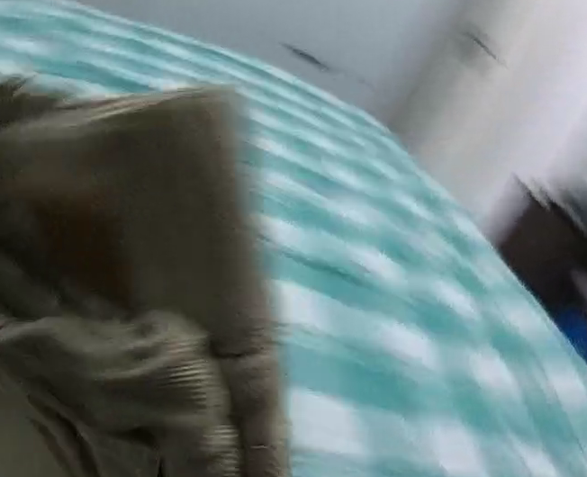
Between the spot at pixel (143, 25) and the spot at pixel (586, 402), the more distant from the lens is the spot at pixel (143, 25).
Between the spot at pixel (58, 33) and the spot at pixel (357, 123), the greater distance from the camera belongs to the spot at pixel (357, 123).
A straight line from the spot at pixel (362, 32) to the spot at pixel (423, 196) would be 134 centimetres long.
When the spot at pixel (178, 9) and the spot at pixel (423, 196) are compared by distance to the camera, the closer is the spot at pixel (423, 196).
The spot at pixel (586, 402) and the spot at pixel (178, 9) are 204 centimetres apart.
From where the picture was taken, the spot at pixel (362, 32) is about 238 centimetres away.
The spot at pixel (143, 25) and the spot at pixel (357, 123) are 70 centimetres apart.
